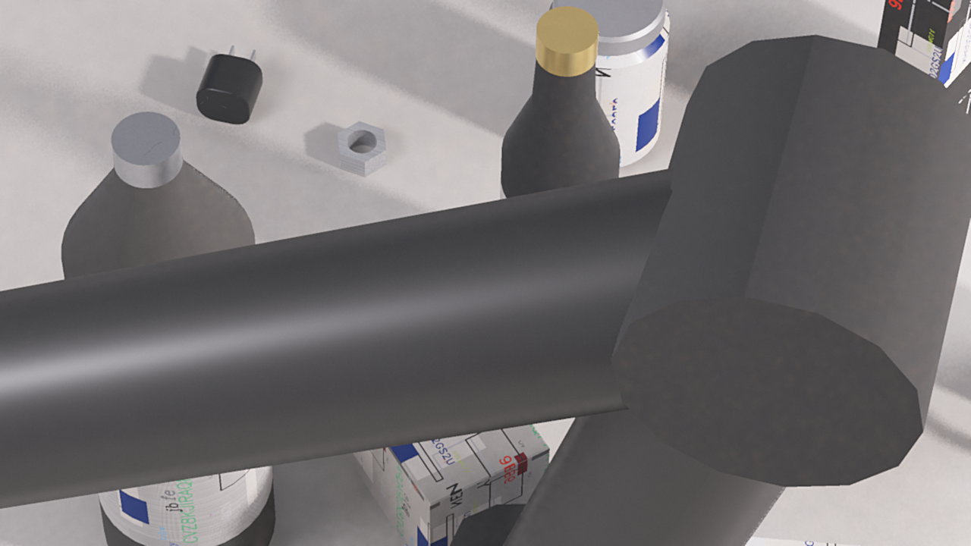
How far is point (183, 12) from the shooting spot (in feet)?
5.988

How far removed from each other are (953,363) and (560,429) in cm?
21.4

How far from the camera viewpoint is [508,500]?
158.2 cm

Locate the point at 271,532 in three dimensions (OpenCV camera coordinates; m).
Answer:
(-0.109, 0.132, 1.611)

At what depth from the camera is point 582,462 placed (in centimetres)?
121.6

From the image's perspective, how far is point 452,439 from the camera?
1.566 metres

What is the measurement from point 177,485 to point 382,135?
12.32 inches

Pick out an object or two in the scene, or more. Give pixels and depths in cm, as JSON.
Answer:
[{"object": "nut", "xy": [362, 138], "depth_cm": 176.4}]

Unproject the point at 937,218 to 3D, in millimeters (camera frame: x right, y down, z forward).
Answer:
(155, -19, 1089)

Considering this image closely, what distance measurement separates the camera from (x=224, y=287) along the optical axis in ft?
3.778

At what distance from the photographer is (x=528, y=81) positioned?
5.899 feet

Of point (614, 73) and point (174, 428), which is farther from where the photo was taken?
point (614, 73)

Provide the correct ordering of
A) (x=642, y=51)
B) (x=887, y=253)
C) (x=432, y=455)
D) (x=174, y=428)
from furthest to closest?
1. (x=642, y=51)
2. (x=432, y=455)
3. (x=174, y=428)
4. (x=887, y=253)

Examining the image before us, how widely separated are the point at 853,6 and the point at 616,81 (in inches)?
8.21

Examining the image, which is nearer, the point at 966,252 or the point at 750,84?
the point at 750,84

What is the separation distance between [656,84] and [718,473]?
584 mm

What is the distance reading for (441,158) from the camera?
69.46 inches

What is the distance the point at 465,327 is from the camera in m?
1.112
